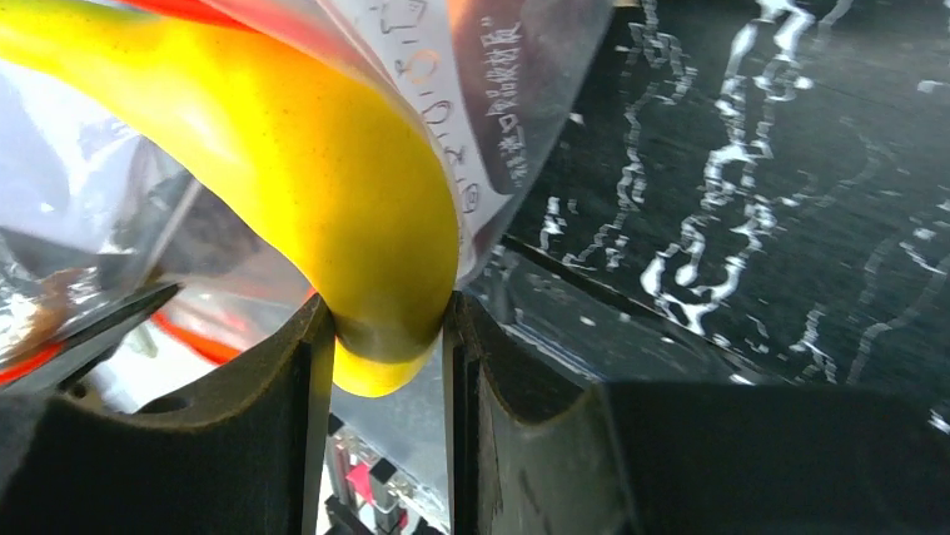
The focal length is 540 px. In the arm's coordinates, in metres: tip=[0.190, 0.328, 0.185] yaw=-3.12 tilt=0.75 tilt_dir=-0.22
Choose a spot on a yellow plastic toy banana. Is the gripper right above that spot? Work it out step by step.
Yellow plastic toy banana: pixel (283, 133)
Going straight down, the gripper lands at: (646, 96)
Gap right in the picture: about -0.009 m
Gap up in the picture: about 0.057 m, ignoring height (the point only appears below the landing spot because of the viewpoint)
Picture right, in the arm's axes = (cos(yaw), sin(yaw)) = (cos(-3.12), sin(-3.12)) = (-1.000, -0.022)
Picture up, in the arm's axes = (-sin(yaw), cos(yaw)) = (0.022, -1.000)
Move = gap right * picture right + gap up * picture up = -0.009 * (-1.000, -0.022) + 0.057 * (0.022, -1.000) = (0.010, -0.057) m
New position = tip + move = (0.190, 0.328) + (0.010, -0.057) = (0.200, 0.271) m
Length of the move = sqrt(0.010^2 + (-0.057)^2) = 0.058 m
Lined up (within 0.02 m)? 0.058 >= 0.02, so no
